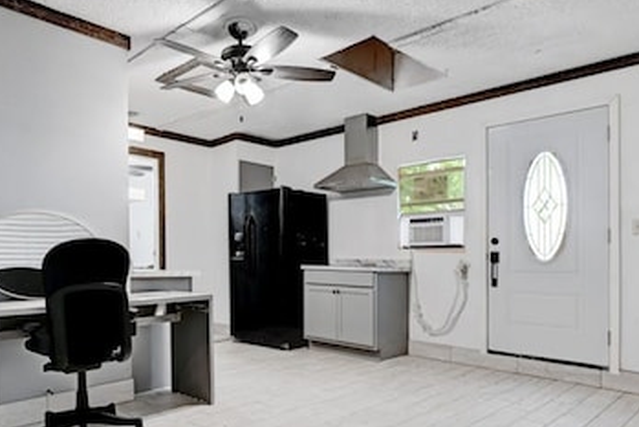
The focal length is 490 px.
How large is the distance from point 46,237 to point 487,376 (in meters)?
3.69

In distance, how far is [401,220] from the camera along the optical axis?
17.7 feet

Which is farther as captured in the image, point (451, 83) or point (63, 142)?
point (451, 83)

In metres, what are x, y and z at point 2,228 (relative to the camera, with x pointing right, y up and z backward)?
(-1.84, -0.08, -2.58)

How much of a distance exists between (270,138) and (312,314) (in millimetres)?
2464

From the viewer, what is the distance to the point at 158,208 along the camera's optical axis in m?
5.72

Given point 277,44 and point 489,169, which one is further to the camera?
point 489,169

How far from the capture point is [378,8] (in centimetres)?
324

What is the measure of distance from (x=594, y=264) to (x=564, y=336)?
2.06 ft

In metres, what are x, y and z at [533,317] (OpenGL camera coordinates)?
(1.82, -0.94, -4.46)

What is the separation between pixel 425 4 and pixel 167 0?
157cm

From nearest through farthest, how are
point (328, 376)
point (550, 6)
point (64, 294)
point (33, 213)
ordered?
point (64, 294), point (33, 213), point (550, 6), point (328, 376)

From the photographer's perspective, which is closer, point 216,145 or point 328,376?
point 328,376

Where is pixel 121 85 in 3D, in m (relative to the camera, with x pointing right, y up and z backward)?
(-1.39, 0.88, -3.30)

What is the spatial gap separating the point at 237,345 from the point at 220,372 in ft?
4.42

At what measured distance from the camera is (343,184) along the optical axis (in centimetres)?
531

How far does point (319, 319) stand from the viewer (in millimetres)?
5225

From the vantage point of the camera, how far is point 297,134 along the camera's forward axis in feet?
20.8

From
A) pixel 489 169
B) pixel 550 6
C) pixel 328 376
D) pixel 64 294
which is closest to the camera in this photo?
pixel 64 294

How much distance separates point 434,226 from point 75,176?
11.3ft

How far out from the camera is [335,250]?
5970 millimetres

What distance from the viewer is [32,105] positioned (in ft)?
9.24

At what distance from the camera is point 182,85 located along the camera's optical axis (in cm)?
342
